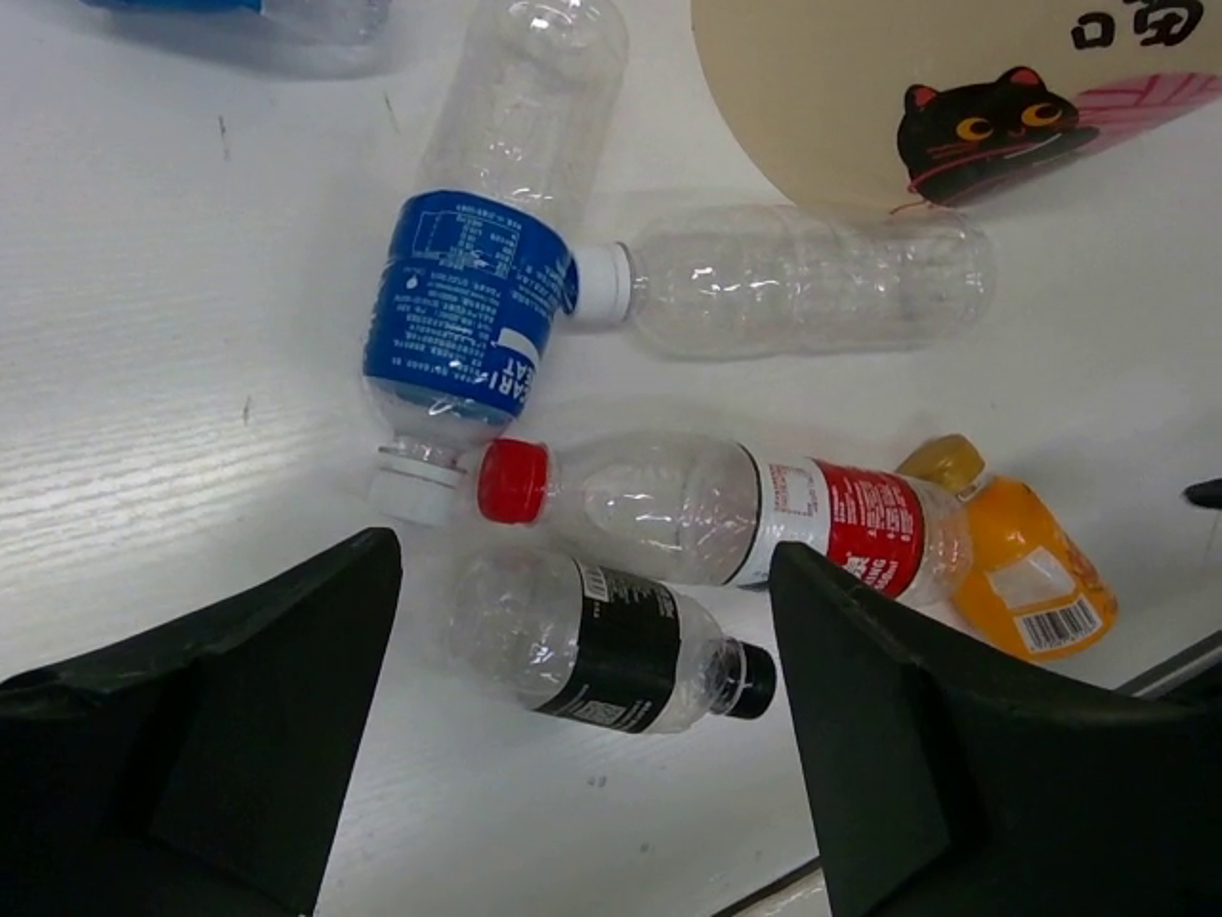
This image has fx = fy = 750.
1. Can you tell whether the red cap located at (x=516, y=467) is broader than 6 cm?
no
2. i need the depth for the red cap located at (x=516, y=467)
about 27.6 cm
